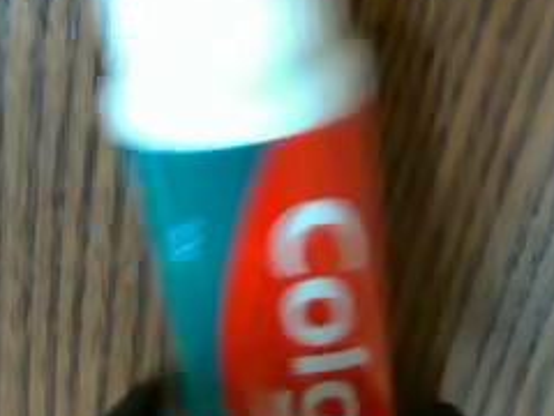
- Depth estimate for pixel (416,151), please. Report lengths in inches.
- 3.2 in
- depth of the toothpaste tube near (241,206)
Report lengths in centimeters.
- 6.6 cm
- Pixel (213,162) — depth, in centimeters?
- 6.4 cm
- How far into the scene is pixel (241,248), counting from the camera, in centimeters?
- 6.7 cm
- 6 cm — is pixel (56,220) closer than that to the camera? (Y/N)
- N
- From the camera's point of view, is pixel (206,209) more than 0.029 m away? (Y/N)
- Y
